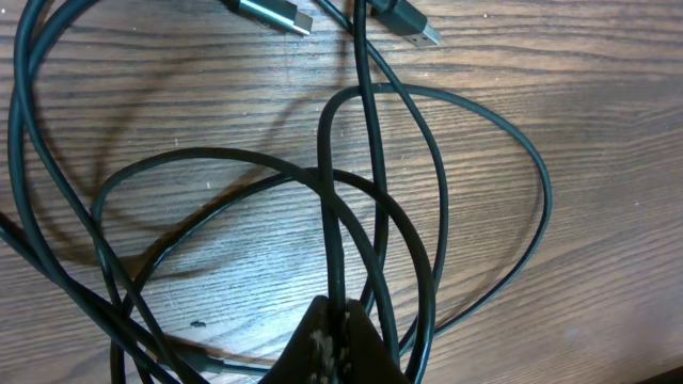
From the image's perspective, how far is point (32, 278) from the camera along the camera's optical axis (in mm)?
150

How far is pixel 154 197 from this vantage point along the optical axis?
15.1 cm

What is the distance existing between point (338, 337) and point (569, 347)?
0.31 meters

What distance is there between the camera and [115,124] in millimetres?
136

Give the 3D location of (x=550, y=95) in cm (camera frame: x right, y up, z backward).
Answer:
(11.4, 5.3, -18.9)

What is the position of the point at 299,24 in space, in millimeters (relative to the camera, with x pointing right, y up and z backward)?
(-17, 65, -134)

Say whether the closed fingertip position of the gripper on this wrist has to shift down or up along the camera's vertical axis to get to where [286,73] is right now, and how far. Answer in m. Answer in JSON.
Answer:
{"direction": "up", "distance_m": 0.084}

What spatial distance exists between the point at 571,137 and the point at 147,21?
0.736 ft

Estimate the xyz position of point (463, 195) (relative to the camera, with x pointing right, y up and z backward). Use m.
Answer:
(0.069, -0.002, -0.199)

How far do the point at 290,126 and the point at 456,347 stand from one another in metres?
0.20

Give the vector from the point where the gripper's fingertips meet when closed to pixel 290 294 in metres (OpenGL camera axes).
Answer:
(-0.028, -0.023, -0.097)

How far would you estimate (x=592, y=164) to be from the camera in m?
0.22

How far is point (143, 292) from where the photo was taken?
0.546 feet

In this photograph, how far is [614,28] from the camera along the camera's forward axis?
184 millimetres

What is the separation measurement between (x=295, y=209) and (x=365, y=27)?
88 millimetres

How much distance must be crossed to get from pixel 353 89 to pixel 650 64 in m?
0.18

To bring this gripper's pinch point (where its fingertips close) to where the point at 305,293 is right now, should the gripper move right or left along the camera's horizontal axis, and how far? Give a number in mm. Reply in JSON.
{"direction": "left", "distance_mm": 20}

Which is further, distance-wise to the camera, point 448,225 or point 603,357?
point 603,357

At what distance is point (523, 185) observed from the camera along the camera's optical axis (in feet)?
0.69

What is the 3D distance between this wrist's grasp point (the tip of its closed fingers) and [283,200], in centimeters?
8.4

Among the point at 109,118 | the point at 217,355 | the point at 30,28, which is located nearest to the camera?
the point at 30,28

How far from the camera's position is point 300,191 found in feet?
0.56

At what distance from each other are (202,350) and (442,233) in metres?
0.15

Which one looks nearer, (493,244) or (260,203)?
(260,203)

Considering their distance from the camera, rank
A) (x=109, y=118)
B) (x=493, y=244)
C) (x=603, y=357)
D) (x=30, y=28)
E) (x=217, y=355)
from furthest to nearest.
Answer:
(x=603, y=357)
(x=493, y=244)
(x=217, y=355)
(x=109, y=118)
(x=30, y=28)

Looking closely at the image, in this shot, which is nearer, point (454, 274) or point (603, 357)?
point (454, 274)

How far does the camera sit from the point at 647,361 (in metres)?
0.35
